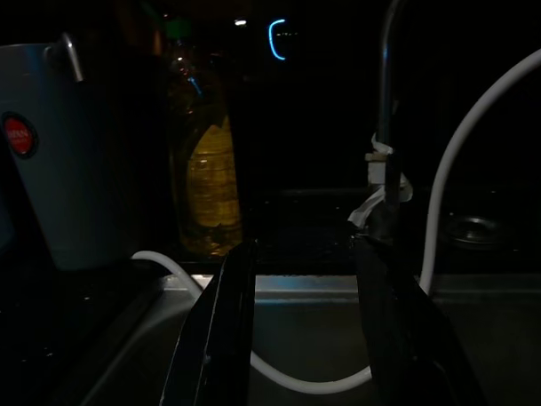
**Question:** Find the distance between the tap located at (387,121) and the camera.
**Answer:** The tap located at (387,121) sits about 378 mm away.

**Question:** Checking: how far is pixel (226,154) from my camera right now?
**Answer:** It's 414 mm away.

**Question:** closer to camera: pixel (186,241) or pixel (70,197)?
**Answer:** Pretty sure it's pixel (70,197).

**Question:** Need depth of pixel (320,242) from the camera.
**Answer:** I'd say 452 mm.

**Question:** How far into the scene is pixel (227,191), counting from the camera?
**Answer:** About 430 mm.

